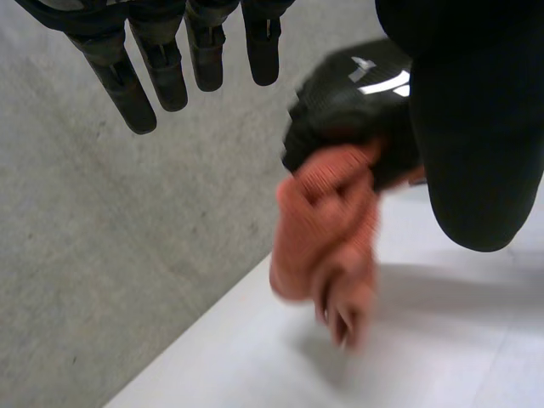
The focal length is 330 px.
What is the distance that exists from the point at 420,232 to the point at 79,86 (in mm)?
652

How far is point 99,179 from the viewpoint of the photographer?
626 millimetres

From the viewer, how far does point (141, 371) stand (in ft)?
2.073

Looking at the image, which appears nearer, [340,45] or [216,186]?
[216,186]

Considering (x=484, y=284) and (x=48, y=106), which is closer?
(x=484, y=284)

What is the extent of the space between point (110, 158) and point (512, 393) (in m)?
0.668

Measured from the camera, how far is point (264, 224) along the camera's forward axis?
2.607ft

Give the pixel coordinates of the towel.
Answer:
(327, 230)

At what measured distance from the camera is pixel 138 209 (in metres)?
0.656

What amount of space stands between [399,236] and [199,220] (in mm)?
407

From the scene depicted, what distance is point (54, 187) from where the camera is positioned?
1.933 feet

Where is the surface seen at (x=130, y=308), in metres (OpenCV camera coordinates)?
(-0.272, 0.195, 0.633)

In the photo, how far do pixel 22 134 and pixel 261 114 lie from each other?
0.485 meters

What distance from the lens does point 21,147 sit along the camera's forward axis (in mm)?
569

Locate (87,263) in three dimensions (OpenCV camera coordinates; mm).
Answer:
(-338, 102, 604)

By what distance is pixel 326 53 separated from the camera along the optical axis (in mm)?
942

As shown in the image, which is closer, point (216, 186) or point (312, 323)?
point (312, 323)

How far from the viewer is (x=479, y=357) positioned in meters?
0.275
